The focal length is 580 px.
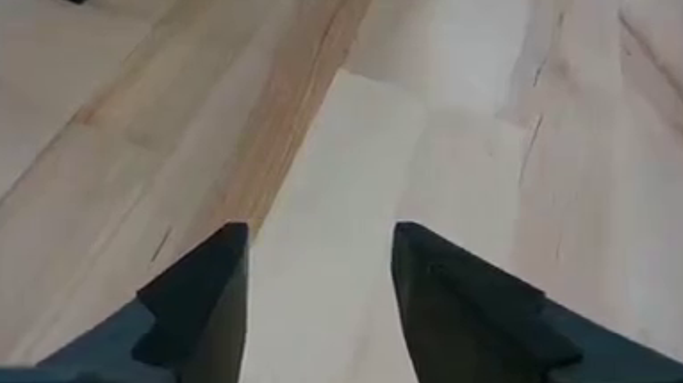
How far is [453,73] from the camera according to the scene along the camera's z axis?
0.985 feet

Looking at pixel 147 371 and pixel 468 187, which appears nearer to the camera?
pixel 147 371

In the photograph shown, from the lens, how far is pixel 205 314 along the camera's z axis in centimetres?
6.9

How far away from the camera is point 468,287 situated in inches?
3.20

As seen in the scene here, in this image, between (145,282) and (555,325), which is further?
(145,282)

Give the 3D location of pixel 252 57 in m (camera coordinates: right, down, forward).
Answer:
(-0.044, -0.066, 0.277)

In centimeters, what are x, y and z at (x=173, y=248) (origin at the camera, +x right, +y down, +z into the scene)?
(-6.1, 2.1, 20.7)

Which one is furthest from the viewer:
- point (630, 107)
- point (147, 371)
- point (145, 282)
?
point (630, 107)

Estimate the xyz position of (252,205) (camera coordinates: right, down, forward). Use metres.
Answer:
(-0.036, 0.005, 0.226)

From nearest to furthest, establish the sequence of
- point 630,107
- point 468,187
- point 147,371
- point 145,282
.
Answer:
point 147,371 < point 145,282 < point 468,187 < point 630,107

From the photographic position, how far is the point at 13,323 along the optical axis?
0.586ft

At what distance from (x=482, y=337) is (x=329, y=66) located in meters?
0.226

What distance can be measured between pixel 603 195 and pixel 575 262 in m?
0.044

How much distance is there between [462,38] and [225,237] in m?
0.257

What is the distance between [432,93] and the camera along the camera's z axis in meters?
0.288

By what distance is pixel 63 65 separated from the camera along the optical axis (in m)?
0.249

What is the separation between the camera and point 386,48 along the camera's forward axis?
0.301m

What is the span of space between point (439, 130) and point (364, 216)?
0.065 metres

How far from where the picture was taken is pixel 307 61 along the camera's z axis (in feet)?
0.929

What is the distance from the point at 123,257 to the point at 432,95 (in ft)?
0.541

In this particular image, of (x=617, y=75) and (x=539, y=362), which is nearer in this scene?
(x=539, y=362)

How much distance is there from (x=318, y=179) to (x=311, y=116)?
0.117 feet

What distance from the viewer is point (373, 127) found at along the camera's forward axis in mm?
265
